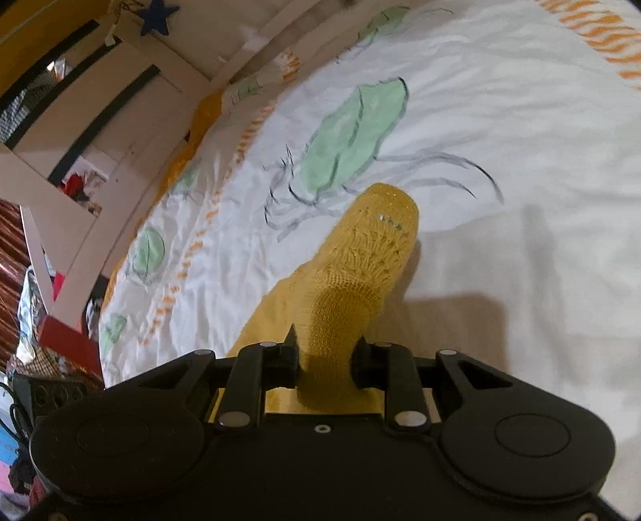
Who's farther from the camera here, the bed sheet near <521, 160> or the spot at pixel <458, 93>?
the spot at pixel <458, 93>

